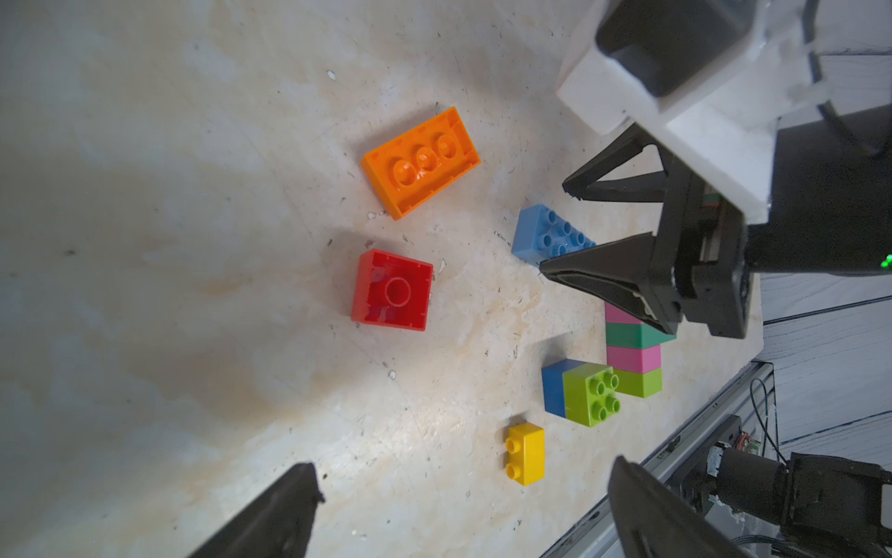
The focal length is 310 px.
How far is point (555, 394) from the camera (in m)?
0.222
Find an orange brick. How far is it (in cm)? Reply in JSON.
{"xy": [419, 161], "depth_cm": 16.6}
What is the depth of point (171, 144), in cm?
11.8
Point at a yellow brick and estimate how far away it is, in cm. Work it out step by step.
Location: (525, 442)
Endpoints: (508, 454), (544, 454)
Size in pixels = 544 - 508 = 36 px
Physical size ~ 2.4 cm
Distance from the camera = focal length * physical size / size in pixels = 310 * 2.4 / 36 = 20.7 cm
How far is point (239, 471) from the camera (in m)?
0.129
